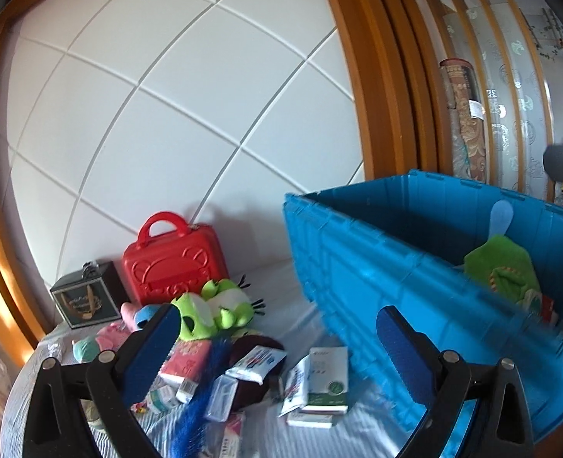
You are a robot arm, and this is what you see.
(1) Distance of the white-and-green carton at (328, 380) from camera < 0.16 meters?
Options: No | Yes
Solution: No
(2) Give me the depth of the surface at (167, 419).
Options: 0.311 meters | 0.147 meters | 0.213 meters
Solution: 0.311 meters
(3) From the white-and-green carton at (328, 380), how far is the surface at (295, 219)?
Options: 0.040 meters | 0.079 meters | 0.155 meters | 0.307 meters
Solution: 0.307 meters
